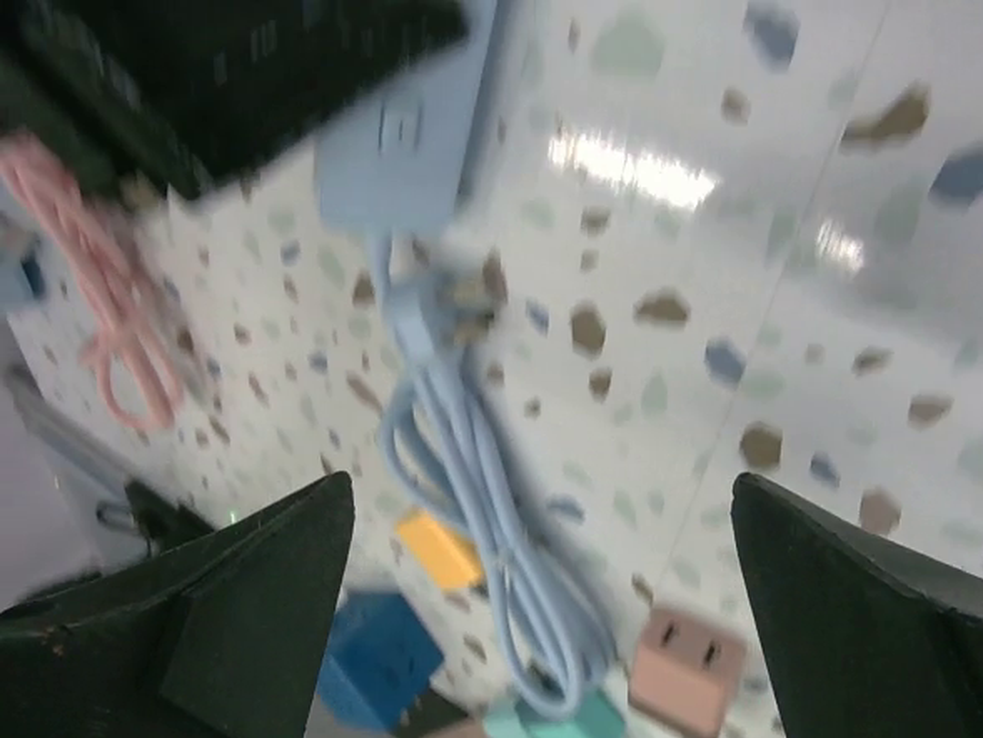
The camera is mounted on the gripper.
Prompt: If this photo were rotated 180 degrees, would the yellow cube at (446, 555) end up to the right or left of the pink cube at (688, 660)?
Response: Right

Prompt: If you scanned the image starting at its left edge, which would you reach last, the pink cube at (688, 660) or the yellow cube at (446, 555)?
Response: The pink cube

